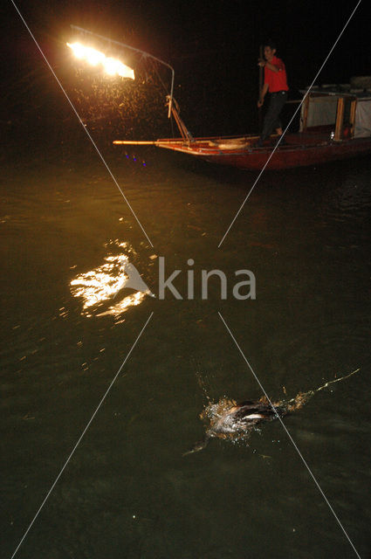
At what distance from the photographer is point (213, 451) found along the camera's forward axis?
3422 mm

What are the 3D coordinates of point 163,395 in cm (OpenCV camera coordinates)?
(-23, 120, 405)

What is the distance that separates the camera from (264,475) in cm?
323

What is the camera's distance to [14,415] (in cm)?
380

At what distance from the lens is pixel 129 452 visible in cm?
346

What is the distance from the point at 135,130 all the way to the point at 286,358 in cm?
1779

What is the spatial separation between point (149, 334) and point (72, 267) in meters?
2.37

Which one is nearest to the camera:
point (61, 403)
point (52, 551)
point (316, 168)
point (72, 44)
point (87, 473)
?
point (52, 551)

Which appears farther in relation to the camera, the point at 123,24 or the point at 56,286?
the point at 123,24

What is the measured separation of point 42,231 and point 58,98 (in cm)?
1756

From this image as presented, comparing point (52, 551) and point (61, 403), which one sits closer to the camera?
point (52, 551)

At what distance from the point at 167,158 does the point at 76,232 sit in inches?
294

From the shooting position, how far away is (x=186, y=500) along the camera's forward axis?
3.06m

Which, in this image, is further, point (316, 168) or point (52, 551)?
point (316, 168)

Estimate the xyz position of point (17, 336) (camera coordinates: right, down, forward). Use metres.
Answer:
(-2.11, 0.72, 4.91)

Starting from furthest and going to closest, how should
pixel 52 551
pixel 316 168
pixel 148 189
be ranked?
pixel 316 168 > pixel 148 189 > pixel 52 551

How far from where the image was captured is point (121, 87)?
24625mm

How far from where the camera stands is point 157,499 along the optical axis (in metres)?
3.08

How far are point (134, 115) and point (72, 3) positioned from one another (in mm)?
7379

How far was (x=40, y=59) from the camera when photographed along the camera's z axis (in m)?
23.0

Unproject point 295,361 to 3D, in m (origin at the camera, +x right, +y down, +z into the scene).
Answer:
(1.27, 0.94, 4.49)

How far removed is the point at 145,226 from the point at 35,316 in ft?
12.1

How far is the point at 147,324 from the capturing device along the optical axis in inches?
204
